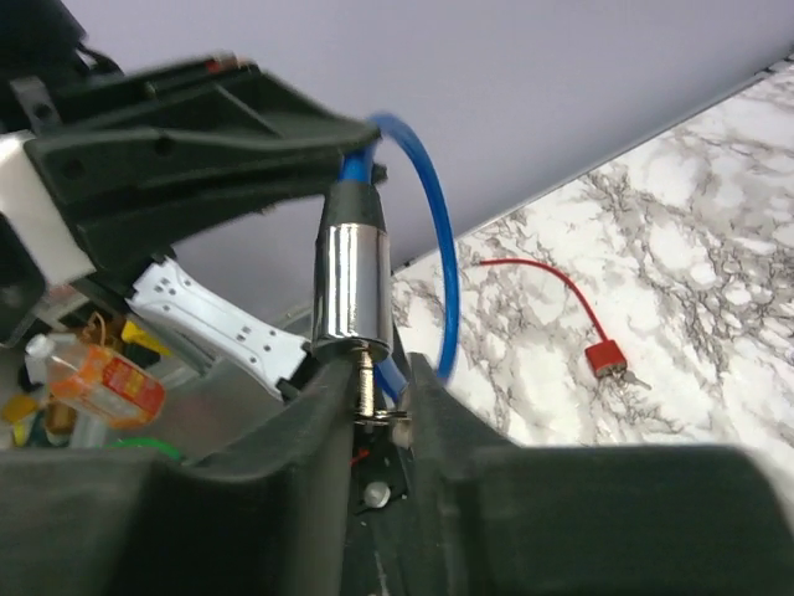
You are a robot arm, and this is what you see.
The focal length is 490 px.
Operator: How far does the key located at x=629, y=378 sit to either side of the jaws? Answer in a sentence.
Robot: The horizontal offset in the image from the tool tip to the key located at x=629, y=378 is 244 mm to the right.
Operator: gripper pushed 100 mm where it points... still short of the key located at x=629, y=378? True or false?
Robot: true
